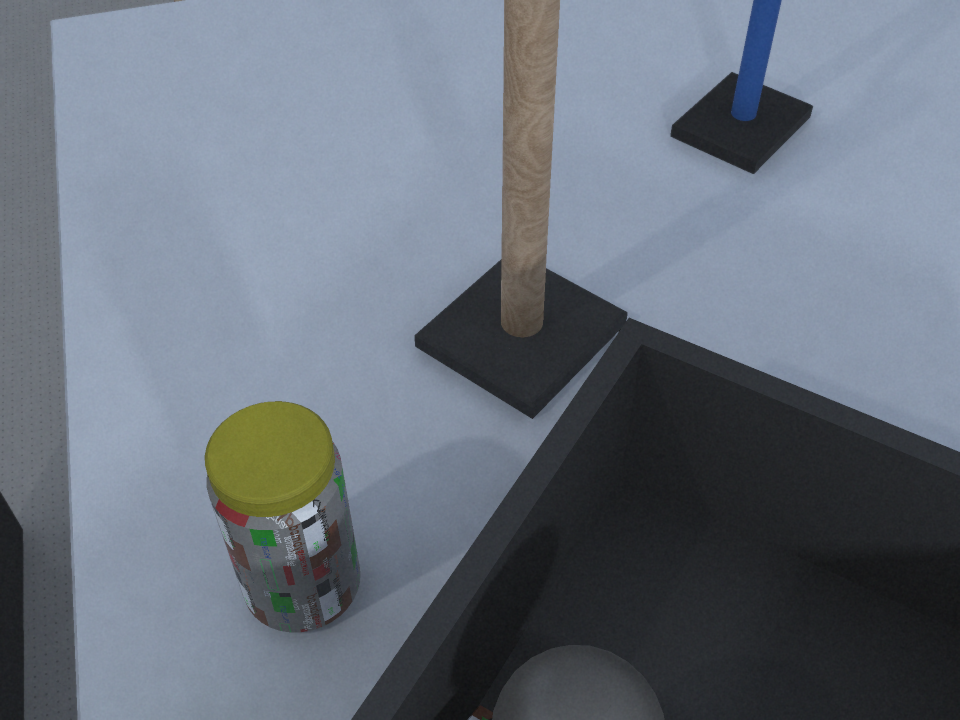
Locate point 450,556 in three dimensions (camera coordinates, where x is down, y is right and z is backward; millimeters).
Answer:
(111, -17, -622)

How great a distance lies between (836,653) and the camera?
579 mm

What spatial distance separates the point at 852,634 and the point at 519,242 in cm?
28.5

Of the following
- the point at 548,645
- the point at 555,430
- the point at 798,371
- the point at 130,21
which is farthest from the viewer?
the point at 130,21

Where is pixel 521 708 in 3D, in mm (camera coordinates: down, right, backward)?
(136, 16, -428)

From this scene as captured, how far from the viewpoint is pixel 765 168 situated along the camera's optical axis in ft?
2.773

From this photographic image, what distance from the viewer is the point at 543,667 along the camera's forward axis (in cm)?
43.8

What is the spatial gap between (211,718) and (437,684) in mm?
152

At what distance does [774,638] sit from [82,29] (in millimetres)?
782

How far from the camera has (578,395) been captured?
544 millimetres

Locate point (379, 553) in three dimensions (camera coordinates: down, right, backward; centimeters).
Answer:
(11.0, -5.7, -62.4)

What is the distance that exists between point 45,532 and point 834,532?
1.230 m

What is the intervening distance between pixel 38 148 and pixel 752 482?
6.028 ft

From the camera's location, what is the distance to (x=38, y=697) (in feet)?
4.467

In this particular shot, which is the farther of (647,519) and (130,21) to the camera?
(130,21)

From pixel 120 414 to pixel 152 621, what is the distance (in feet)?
0.496

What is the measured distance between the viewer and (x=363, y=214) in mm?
814

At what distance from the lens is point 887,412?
688 mm

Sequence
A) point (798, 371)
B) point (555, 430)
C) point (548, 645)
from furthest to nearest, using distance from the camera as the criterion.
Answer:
point (798, 371) > point (548, 645) > point (555, 430)

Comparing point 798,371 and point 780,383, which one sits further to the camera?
point 798,371

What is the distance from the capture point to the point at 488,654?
537 millimetres

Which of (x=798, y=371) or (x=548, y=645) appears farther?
(x=798, y=371)

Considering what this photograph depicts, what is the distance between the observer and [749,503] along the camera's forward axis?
608mm
